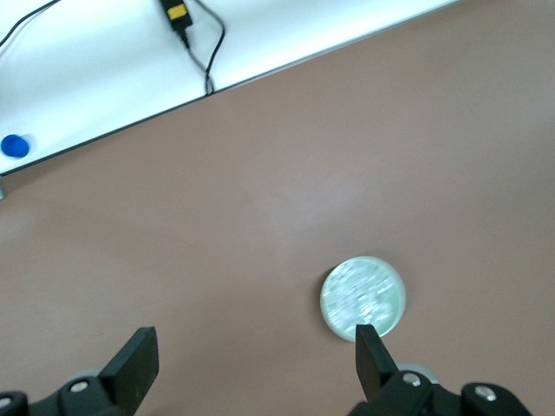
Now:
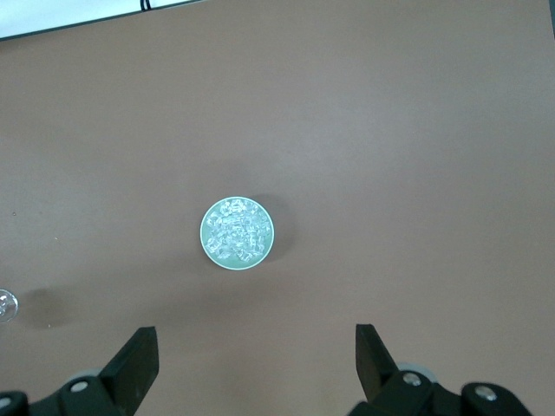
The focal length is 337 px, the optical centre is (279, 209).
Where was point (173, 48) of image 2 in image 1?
[244, 123]
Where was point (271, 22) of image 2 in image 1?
[335, 81]
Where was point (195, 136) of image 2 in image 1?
[286, 205]
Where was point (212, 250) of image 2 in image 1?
[338, 324]
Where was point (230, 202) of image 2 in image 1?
[346, 266]
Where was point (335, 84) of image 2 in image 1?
[410, 125]
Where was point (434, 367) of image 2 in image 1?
out of view
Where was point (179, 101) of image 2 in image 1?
[261, 174]
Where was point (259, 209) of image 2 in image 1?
[378, 265]
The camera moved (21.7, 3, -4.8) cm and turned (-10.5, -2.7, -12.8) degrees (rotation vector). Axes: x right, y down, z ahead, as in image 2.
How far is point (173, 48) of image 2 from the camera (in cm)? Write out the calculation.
In image 1: (244, 123)
Lens distortion: small
Corrected for the turn = (244, 123) rotated by (10.5, 2.7, 12.8) degrees = (286, 50)
Disparity in x = 286 - 173 = 113 px
Pixels from centre = 286 - 279 = 7 px
Depth = (focal length * move right - pixels from centre * move ahead) / disparity = (337 * 21.7 - 7 * (-4.8)) / 113 = (7312.9 - (-33.6)) / 113 = 7346.5 / 113 = 65.0 cm
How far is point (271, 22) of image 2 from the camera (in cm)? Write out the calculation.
In image 1: (335, 81)
Lens distortion: small
Corrected for the turn = (335, 81) rotated by (10.5, 2.7, 12.8) degrees = (394, 22)
Disparity in x = 394 - 271 = 123 px
Pixels from centre = 394 - 279 = 115 px
Depth = (focal length * move right - pixels from centre * move ahead) / disparity = (337 * 21.7 - 115 * (-4.8)) / 123 = (7312.9 - (-552)) / 123 = 7864.9 / 123 = 63.9 cm
